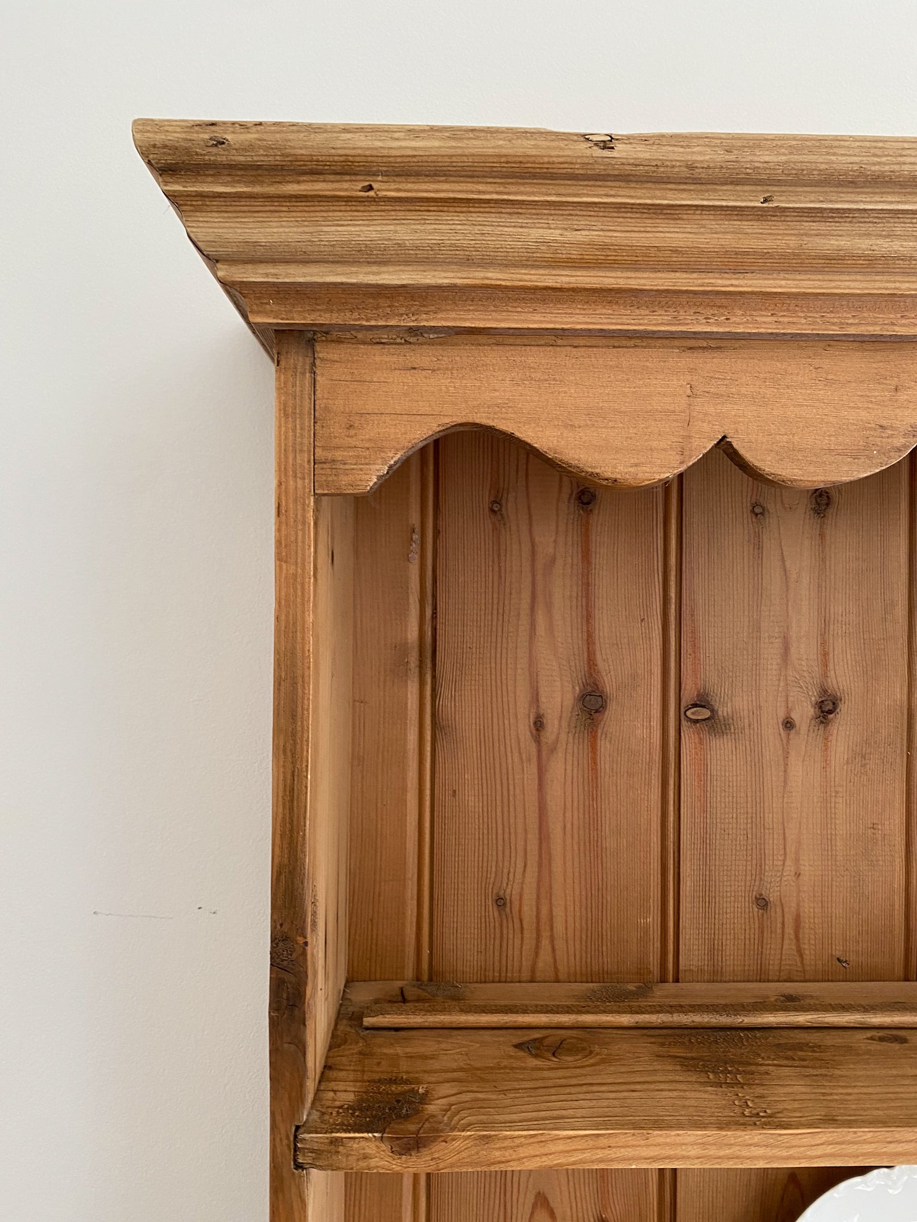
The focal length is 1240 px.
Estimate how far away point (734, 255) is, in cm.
44.5
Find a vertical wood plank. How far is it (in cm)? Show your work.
Location: (547, 722)
Endpoints: (539, 459), (554, 979)
Size in the image = sqrt((554 - 539)**2 + (979 - 459)**2) = 520 px
Real size ~ 25.0 cm
Distance from the camera = focal length * real size / size in the image = 1240 * 25.0 / 520 = 59.6 cm
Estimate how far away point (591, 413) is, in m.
0.462
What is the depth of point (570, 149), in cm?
42.6
